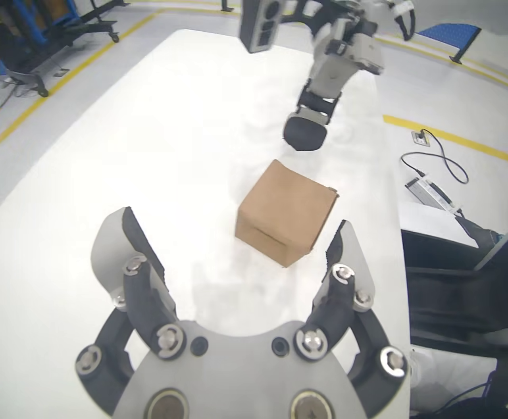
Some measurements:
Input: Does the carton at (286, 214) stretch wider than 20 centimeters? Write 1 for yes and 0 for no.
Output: 0
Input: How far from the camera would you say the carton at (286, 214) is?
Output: Depth: 19.5 centimeters.
